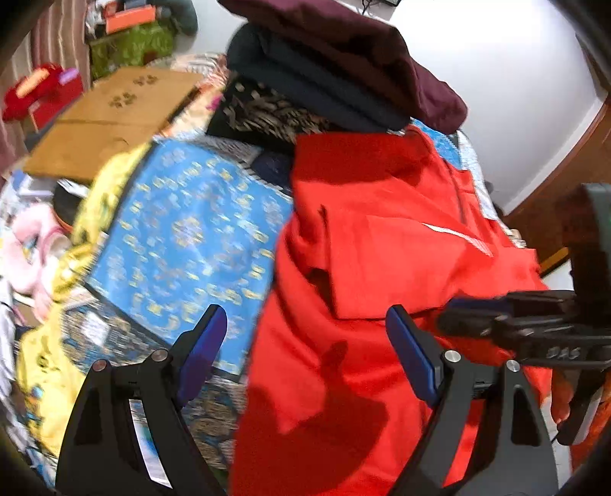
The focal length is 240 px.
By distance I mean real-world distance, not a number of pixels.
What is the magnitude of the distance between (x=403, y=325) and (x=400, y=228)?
14.4 cm

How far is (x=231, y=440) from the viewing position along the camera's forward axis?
13.7 centimetres

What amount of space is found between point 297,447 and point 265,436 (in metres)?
0.027

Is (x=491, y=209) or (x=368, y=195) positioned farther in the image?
(x=491, y=209)

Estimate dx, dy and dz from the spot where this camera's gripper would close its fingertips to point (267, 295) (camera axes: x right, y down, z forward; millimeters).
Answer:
(-36, 11, 82)

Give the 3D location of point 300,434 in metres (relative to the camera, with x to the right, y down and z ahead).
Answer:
(-0.004, 0.148, 0.140)

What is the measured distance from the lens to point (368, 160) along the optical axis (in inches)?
10.79

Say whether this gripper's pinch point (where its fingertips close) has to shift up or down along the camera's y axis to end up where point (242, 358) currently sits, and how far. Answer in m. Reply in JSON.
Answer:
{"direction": "down", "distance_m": 0.063}

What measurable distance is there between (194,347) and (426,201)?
320mm

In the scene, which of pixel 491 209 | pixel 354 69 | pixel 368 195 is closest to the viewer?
pixel 354 69

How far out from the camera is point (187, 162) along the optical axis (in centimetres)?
21.5

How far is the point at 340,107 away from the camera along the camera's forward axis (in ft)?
0.747

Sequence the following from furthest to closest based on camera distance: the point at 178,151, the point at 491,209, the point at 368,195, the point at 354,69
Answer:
the point at 491,209, the point at 368,195, the point at 178,151, the point at 354,69

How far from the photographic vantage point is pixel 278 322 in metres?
0.189

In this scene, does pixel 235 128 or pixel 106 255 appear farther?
pixel 235 128

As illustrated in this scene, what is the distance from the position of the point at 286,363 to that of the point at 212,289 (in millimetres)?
88

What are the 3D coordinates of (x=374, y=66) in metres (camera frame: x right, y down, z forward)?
(0.064, -0.168, 0.165)

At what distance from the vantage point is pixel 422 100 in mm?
190

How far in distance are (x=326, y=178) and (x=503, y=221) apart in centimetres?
234.5

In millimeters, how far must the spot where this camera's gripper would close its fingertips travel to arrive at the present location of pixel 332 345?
65

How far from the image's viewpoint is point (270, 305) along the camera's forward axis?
19.9 cm

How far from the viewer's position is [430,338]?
8.0 cm

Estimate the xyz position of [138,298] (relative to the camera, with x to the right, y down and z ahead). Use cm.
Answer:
(-15.5, 4.9, 17.2)

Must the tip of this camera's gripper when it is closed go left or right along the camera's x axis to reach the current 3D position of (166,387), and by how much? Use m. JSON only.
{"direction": "left", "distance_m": 0.044}

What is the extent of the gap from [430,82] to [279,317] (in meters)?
0.296

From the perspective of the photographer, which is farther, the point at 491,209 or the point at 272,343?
the point at 491,209

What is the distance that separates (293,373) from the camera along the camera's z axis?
0.168 meters
